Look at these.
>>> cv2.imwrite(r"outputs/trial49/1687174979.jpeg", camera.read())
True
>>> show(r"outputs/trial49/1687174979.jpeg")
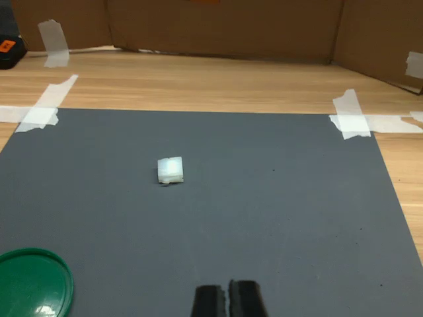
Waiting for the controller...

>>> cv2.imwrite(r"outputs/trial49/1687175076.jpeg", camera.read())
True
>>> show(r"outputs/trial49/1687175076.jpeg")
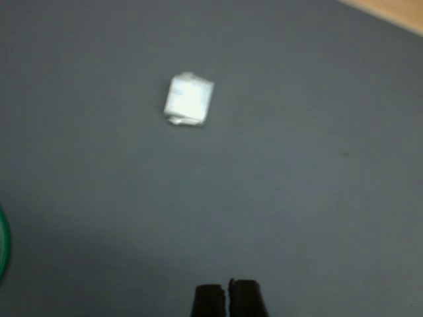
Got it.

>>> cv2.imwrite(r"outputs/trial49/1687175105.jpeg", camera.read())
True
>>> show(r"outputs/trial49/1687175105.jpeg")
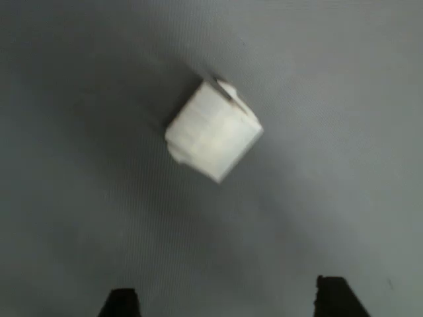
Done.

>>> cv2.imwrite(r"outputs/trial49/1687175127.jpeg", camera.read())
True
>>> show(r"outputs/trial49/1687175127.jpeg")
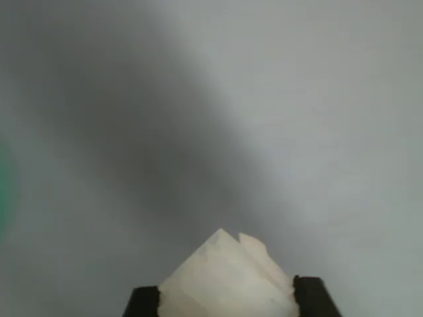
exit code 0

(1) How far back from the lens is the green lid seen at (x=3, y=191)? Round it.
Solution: 0.18 meters
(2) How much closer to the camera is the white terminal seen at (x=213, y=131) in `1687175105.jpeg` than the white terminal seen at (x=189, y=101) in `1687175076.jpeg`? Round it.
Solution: 0.11 meters
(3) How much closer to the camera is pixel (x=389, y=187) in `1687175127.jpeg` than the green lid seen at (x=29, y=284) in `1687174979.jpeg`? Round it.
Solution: 0.12 meters
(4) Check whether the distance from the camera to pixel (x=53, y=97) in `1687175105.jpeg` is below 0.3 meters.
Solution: yes
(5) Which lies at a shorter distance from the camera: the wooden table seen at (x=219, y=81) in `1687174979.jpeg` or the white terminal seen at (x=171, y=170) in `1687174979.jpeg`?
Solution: the white terminal
